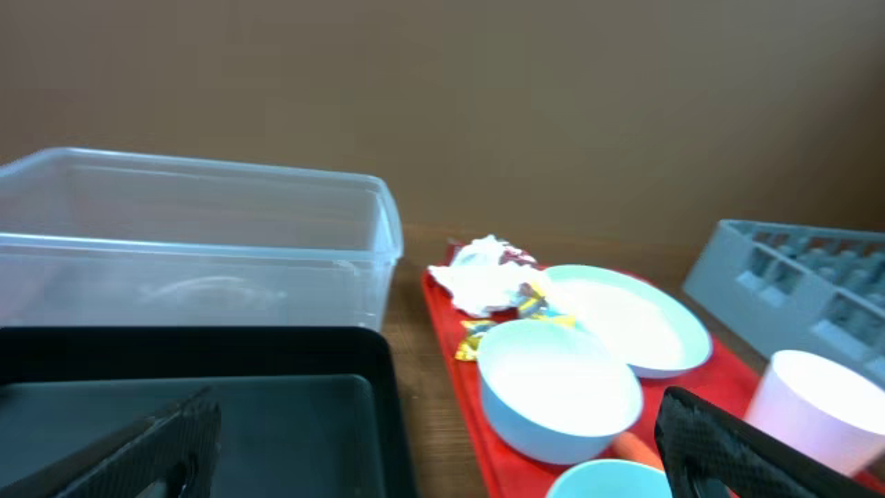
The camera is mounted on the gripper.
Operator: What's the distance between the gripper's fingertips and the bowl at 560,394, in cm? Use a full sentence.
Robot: The distance from the fingertips to the bowl at 560,394 is 29 cm.
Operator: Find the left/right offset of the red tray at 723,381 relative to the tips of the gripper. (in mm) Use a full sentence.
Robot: Relative to the jaws, the side-to-side position of the red tray at 723,381 is 269 mm to the right.
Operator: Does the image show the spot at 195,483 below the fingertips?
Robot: Yes.
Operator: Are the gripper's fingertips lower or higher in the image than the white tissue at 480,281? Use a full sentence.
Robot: The gripper's fingertips are lower in the image.
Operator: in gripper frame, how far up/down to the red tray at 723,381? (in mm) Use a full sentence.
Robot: The up/down move of the end effector in its own frame that lines it up with the red tray at 723,381 is 228 mm down.
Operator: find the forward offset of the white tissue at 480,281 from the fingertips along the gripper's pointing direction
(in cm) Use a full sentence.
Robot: Moving straight along its axis, the tool tip reaches the level of the white tissue at 480,281 after 31 cm.
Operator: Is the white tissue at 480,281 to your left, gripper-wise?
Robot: No
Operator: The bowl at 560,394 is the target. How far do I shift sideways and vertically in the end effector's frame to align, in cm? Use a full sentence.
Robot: To center the bowl at 560,394 on the tool axis, the gripper moves 9 cm to the right and 19 cm down.
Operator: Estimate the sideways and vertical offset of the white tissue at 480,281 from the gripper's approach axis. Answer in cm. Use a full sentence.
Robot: The alignment correction needed for the white tissue at 480,281 in the gripper's own frame is 4 cm to the right and 15 cm down.
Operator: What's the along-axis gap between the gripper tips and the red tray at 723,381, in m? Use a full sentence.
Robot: Along the gripper's pointing direction, the red tray at 723,381 lies ahead of the fingertips by 0.26 m.
